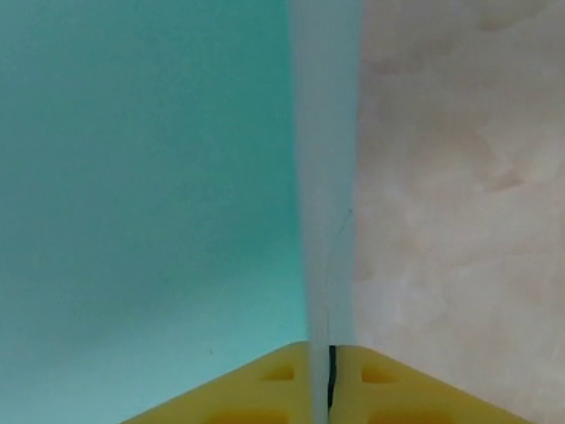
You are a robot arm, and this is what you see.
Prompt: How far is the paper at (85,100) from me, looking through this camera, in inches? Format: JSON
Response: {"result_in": 8}

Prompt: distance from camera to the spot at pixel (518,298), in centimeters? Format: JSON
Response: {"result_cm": 17}

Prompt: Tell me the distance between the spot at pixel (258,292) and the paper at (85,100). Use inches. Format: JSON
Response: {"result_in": 3}

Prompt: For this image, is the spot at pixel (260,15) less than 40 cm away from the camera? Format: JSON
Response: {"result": true}

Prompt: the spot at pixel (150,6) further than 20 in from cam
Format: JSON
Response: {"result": false}

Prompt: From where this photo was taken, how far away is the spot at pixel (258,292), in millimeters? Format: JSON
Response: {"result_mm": 199}

